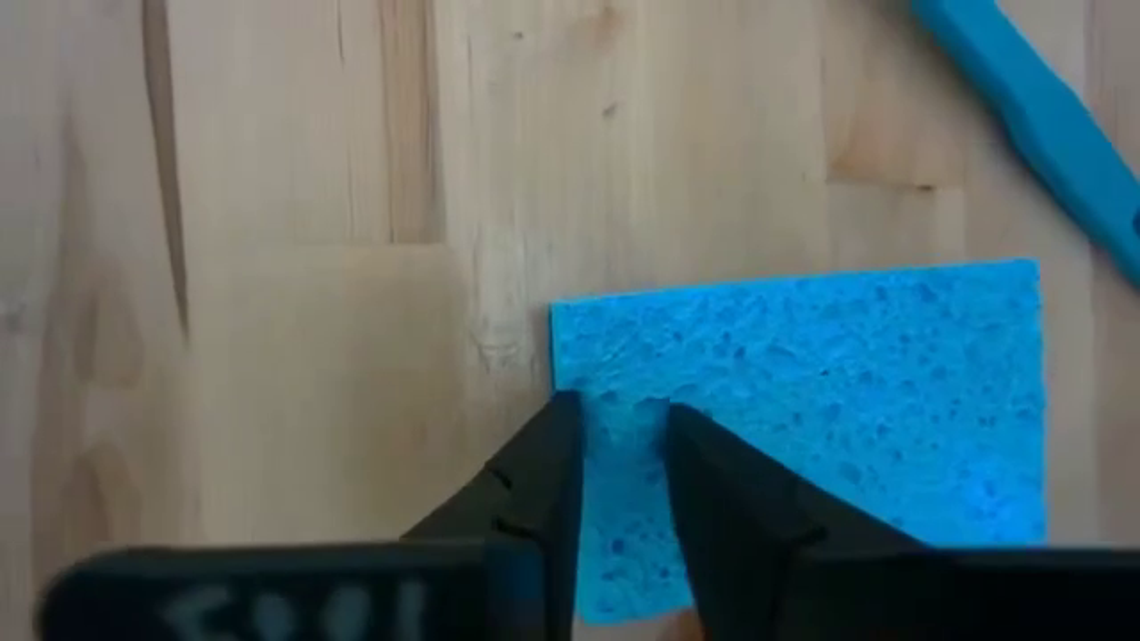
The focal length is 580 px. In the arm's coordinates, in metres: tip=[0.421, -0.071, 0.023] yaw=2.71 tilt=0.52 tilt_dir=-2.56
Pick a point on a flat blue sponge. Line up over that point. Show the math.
Flat blue sponge: at (838, 392)
Where the gripper would land: (628, 426)
Error right in the image ≈ 0.041 m
Error up in the image ≈ 0.007 m
Image right, in the arm's axes = (cos(yaw), sin(yaw)) = (cos(2.71), sin(2.71)) = (-0.908, 0.418)
Image up, in the arm's axes = (-sin(yaw), cos(yaw)) = (-0.418, -0.908)
Move = error right * image right + error up * image up = 0.041 * (-0.908, 0.418) + 0.007 * (-0.418, -0.908) = (-0.040, 0.011) m
New position = tip + move = (0.421, -0.071) + (-0.040, 0.011) = (0.381, -0.060) m
Length of the move = sqrt((-0.040)^2 + 0.011^2) = 0.041 m
Lined up to begin with (within 0.02 m)? 0.041 >= 0.02, so no
